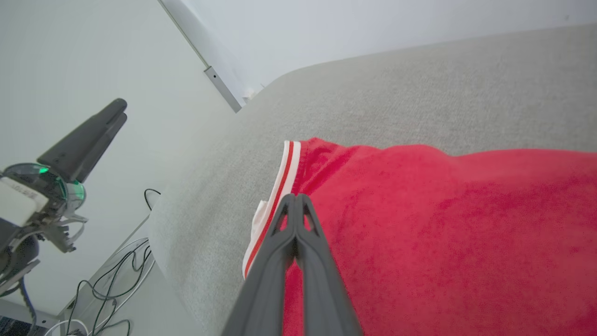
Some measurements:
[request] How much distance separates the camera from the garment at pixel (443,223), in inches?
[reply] That's 6 inches.
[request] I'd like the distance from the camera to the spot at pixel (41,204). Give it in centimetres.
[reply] 17 centimetres from the camera.
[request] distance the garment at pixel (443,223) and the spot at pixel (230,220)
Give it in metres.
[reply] Around 0.21 metres.
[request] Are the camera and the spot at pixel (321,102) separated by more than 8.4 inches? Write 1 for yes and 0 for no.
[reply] 1
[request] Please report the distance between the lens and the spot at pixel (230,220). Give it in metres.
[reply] The spot at pixel (230,220) sits about 0.26 metres away.
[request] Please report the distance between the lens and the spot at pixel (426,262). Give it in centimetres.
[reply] Around 14 centimetres.
